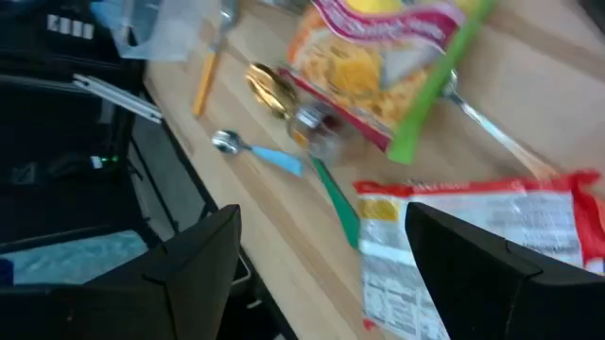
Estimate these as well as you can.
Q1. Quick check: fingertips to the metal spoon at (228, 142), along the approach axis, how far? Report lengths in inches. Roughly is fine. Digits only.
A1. 10

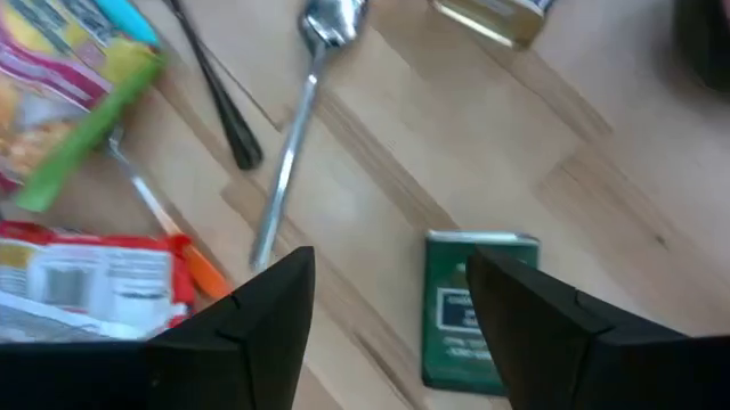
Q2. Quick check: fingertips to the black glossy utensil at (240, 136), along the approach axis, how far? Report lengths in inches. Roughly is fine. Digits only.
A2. 6

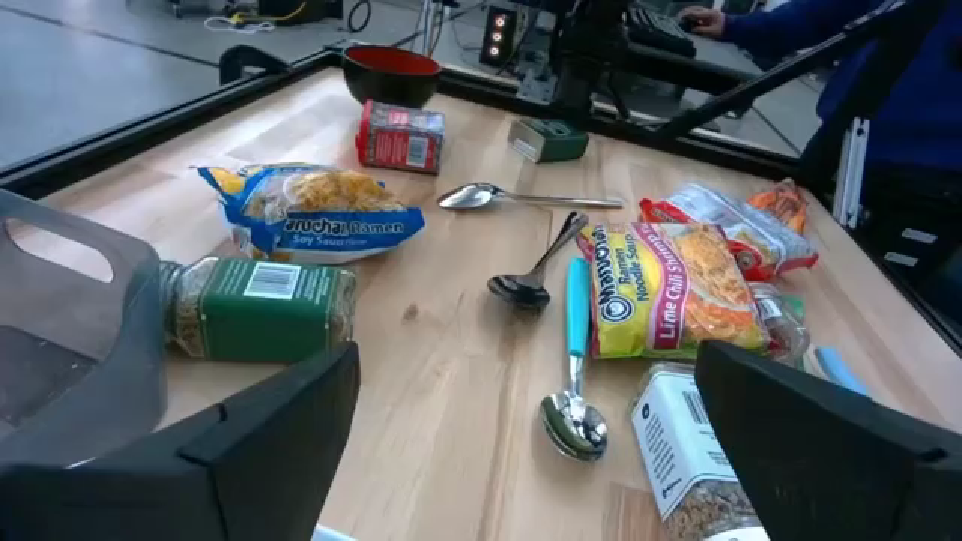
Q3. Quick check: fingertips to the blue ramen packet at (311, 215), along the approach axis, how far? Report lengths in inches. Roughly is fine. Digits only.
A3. 8

